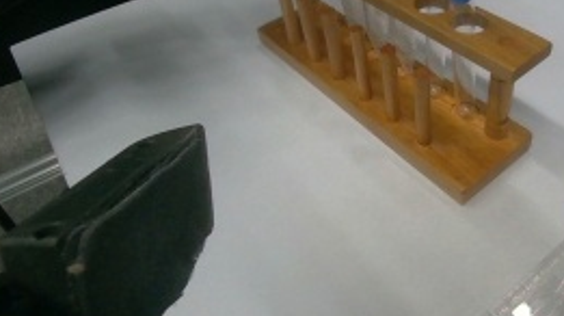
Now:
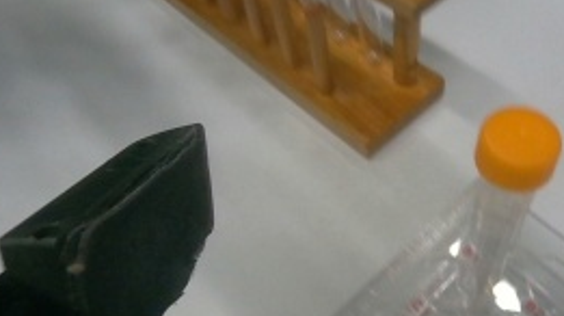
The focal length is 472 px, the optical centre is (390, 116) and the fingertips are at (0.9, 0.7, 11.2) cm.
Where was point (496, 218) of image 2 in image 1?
out of view
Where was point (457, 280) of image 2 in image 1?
out of view
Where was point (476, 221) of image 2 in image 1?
out of view
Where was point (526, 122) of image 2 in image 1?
out of view
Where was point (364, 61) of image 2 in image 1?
[456, 114]
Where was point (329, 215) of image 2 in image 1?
[428, 254]
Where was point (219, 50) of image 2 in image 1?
[325, 101]
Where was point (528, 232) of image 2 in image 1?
out of view
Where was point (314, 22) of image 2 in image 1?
[420, 81]
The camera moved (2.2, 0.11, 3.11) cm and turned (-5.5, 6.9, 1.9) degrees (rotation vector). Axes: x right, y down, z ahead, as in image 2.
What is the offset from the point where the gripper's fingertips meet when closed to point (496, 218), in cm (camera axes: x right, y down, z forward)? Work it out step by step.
Same point in image 1: out of view, so can't triangulate
Estimated depth ≈ 13.6 cm
Right of the camera = (x - centre x) · depth / focal length = (496 - 390) · 13.6 / 472 = 3.1 cm
Down from the camera = (y - centre y) · depth / focal length = (218 - 116) · 13.6 / 472 = 2.9 cm
Offset = (right, down, depth) - fingertips = (3.1, 2.9, 13.6) - (0.9, 0.7, 11.2) = (2.2, 2.2, 2.4) cm
Would the fingertips close on that exact spot? no
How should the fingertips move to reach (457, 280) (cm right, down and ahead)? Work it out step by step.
Same point in image 1: out of view, so can't triangulate
Estimated depth ≈ 14.7 cm
Right of the camera = (x - centre x) · depth / focal length = (457 - 390) · 14.7 / 472 = 2.1 cm
Down from the camera = (y - centre y) · depth / focal length = (280 - 116) · 14.7 / 472 = 5.1 cm
Offset = (right, down, depth) - fingertips = (2.1, 5.1, 14.7) - (0.9, 0.7, 11.2) = (1.2, 4.4, 3.5) cm
Would the fingertips close on that exact spot? no
